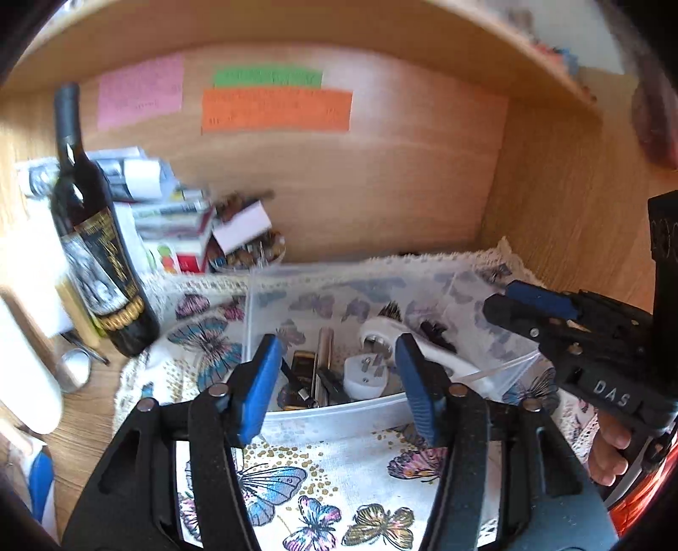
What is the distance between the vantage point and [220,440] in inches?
2.08

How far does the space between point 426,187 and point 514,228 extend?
0.621ft

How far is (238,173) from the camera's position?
32.9 centimetres

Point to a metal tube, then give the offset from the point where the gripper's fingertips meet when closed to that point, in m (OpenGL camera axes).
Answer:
[323, 352], offset (-0.016, -0.043, -0.120)

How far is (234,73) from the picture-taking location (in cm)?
24.2

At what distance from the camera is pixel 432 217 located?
459mm

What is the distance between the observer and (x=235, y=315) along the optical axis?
11.24 inches

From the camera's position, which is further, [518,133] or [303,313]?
[518,133]

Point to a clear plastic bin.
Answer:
(331, 417)

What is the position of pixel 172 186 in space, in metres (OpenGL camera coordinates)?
(-0.218, 0.114, -0.276)

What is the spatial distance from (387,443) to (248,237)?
10.79 inches

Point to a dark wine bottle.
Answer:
(98, 250)

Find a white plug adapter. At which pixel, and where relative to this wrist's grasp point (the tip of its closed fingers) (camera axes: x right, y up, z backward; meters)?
(365, 377), offset (0.023, -0.053, -0.080)

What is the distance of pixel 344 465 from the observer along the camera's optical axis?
16.6 cm

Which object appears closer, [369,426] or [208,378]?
[369,426]

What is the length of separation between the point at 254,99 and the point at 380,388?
364 mm

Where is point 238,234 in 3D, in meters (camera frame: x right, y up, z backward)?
(-0.124, 0.049, -0.302)

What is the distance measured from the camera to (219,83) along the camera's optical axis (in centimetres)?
24.4

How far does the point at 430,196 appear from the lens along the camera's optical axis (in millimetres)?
433

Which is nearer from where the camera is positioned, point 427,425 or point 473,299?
point 427,425

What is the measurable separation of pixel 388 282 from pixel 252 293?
21.5cm
